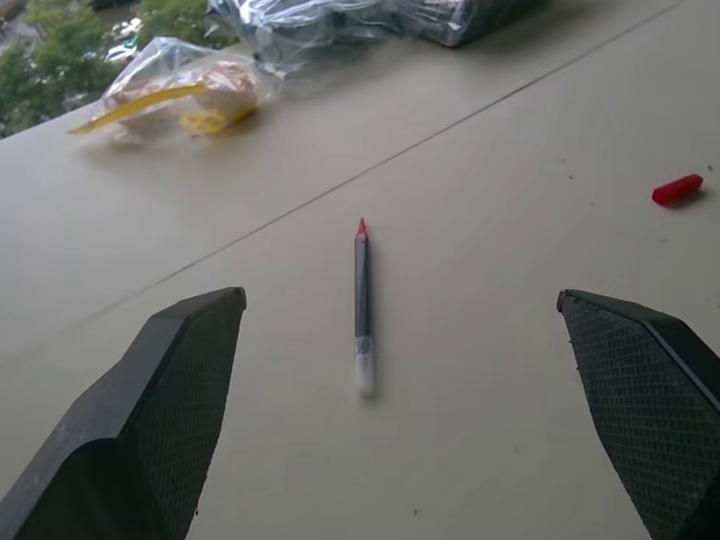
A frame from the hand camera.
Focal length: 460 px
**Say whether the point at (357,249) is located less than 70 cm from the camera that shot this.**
yes

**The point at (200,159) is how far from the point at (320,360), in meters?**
0.265

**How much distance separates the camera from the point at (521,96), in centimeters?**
41.3

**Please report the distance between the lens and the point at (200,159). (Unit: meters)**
0.424

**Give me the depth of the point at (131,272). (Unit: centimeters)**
31.3

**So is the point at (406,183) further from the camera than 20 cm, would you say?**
yes

